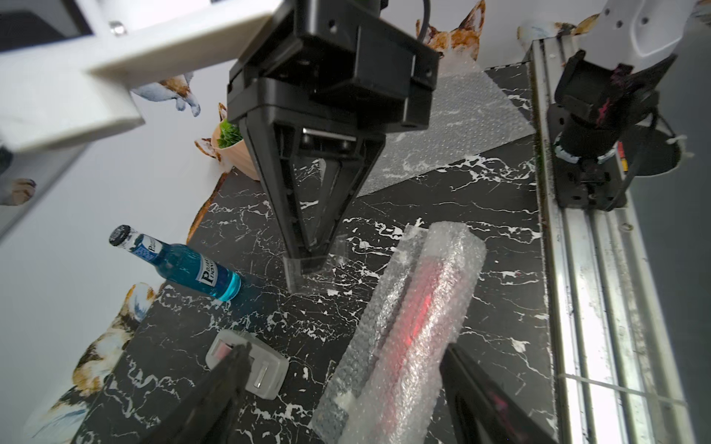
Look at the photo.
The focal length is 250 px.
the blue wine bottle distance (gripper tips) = 37.6 centimetres.
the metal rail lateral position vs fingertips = Right by 29.0 centimetres.
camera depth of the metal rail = 31.4 centimetres.
